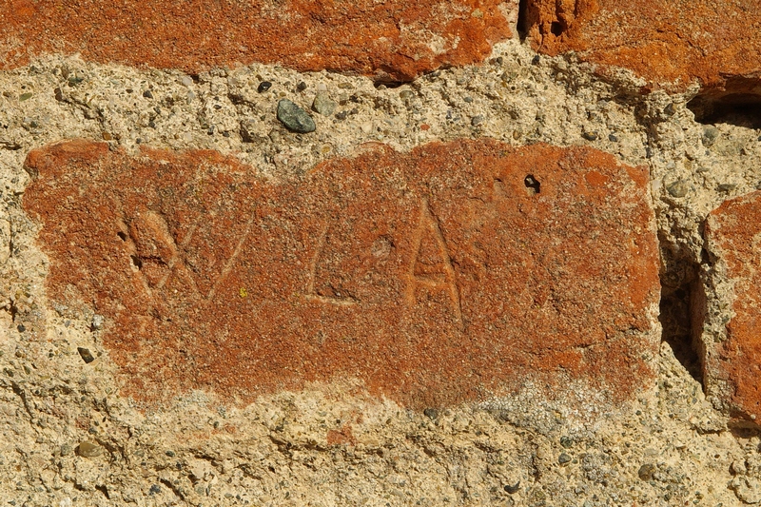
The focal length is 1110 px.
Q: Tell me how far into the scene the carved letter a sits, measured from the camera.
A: 38.6 centimeters
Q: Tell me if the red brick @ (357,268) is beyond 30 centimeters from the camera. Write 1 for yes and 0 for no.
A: 1
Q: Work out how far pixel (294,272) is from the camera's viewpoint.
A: 38.5 centimeters
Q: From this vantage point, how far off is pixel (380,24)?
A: 39.0 centimeters
